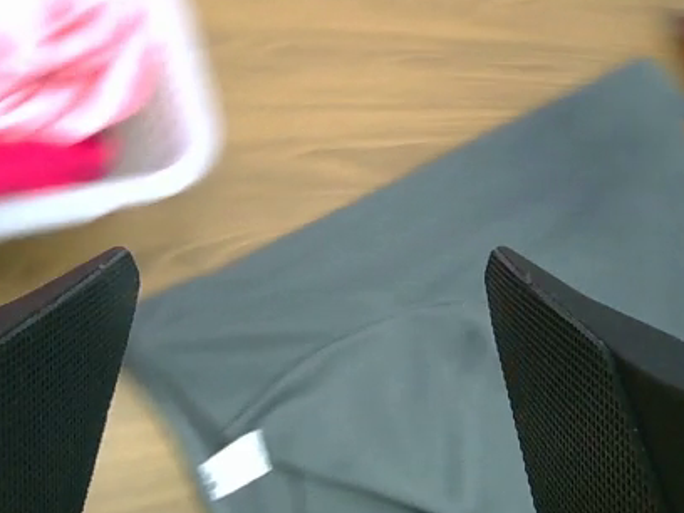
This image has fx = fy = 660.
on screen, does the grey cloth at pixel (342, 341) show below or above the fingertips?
below
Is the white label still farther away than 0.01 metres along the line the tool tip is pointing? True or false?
true
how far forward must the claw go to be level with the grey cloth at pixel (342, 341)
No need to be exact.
0.11 metres
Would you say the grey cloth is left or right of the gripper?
right
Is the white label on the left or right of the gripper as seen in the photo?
left
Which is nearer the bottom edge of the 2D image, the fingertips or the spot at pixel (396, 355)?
the spot at pixel (396, 355)
